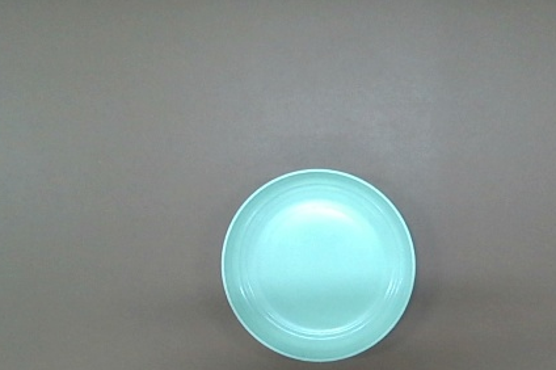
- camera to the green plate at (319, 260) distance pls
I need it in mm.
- 533 millimetres.
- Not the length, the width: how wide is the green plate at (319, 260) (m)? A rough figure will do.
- 0.20 metres.
